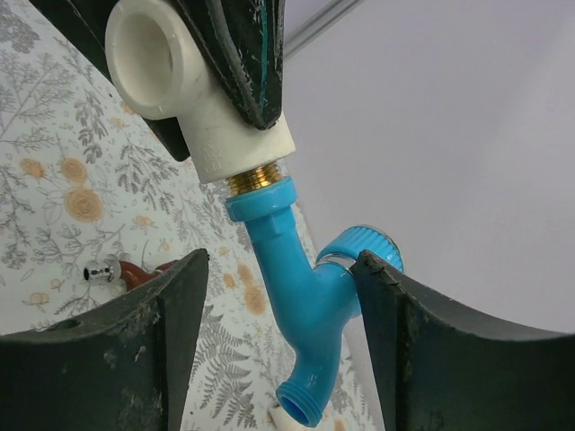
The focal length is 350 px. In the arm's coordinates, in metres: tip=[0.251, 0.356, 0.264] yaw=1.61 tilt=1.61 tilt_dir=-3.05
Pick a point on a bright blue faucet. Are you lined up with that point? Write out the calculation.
Bright blue faucet: at (314, 301)
Where the gripper would land if it went straight down: (17, 383)
Gap right in the picture ≈ 0.005 m
Gap up in the picture ≈ -0.022 m (measured parallel to the ground, though from here the point appears above the landing spot)
Picture right, in the arm's axes = (cos(yaw), sin(yaw)) = (cos(1.61), sin(1.61)) = (-0.039, 0.999)
Picture up, in the arm's axes = (-sin(yaw), cos(yaw)) = (-0.999, -0.039)
Move = gap right × picture right + gap up × picture up = 0.005 × (-0.039, 0.999) + (-0.022) × (-0.999, -0.039) = (0.022, 0.006) m
Target = tip + move = (0.251, 0.356) + (0.022, 0.006) = (0.273, 0.362) m
Length of the move = √(0.022² + 0.006²) = 0.023 m
Lined up (within 0.02 m)? 0.023 ≥ 0.02, so no
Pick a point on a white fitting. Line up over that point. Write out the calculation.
White fitting: at (160, 74)
Where the gripper would land if it went straight down: (17, 383)
Gap right in the picture ≈ -0.080 m (measured parallel to the ground, though from here the point appears right of the landing spot)
Gap up in the picture ≈ 0.015 m
Picture right, in the arm's axes = (cos(yaw), sin(yaw)) = (cos(1.61), sin(1.61)) = (-0.039, 0.999)
Picture up, in the arm's axes = (-sin(yaw), cos(yaw)) = (-0.999, -0.039)
Move = gap right × picture right + gap up × picture up = -0.080 × (-0.039, 0.999) + 0.015 × (-0.999, -0.039) = (-0.012, -0.081) m
Target = tip + move = (0.251, 0.356) + (-0.012, -0.081) = (0.239, 0.275) m
Length of the move = √((-0.012)² + (-0.081)²) = 0.082 m
Already lined up (within 0.02 m)? 0.082 ≥ 0.02, so no
